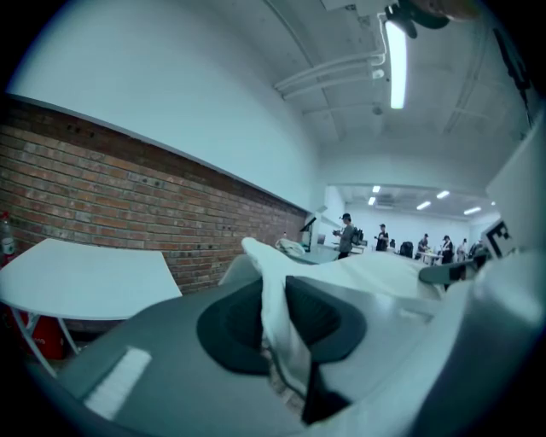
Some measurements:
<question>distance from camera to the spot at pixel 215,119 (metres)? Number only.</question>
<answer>0.80</answer>
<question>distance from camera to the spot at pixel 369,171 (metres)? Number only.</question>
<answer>2.15</answer>
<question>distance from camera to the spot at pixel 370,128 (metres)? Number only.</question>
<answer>2.04</answer>
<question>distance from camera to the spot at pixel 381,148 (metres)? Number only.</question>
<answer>2.04</answer>
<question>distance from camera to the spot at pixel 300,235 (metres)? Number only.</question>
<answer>2.63</answer>
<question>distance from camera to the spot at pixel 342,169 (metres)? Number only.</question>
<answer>2.49</answer>
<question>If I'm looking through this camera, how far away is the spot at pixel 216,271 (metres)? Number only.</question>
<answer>1.10</answer>
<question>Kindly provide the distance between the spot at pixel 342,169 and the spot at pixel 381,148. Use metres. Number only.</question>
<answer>0.97</answer>
